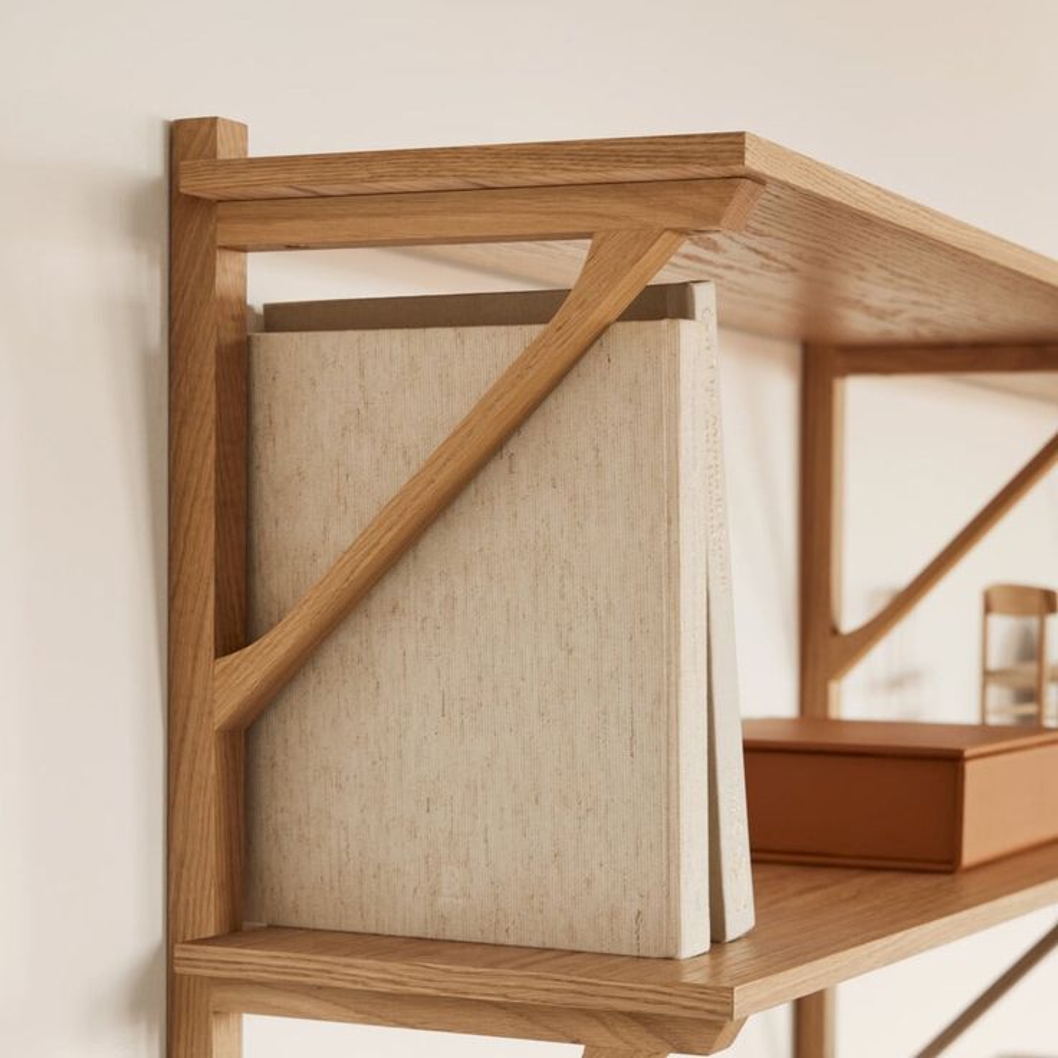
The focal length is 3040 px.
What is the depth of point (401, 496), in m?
1.467
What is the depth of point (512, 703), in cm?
148.2
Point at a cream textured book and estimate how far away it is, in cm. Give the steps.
Pixel: (488, 638)
Edges: (470, 305), (516, 943)
Span in pixels = √((516 − 470)² + (943 − 305)²) = 640 px
True span ≈ 31.3 cm
Distance from the camera = focal length × true span ÷ span in pixels = 3040 × 31.3 ÷ 640 = 148.7 cm
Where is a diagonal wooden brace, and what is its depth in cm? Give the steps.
Pixel: (442, 470)
Edges: (217, 725), (666, 229)
Span in pixels = √((666 − 217)² + (725 − 229)²) = 669 px
True span ≈ 32.2 cm
Distance from the camera = focal length × true span ÷ span in pixels = 3040 × 32.2 ÷ 669 = 146.3 cm
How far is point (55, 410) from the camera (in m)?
1.461
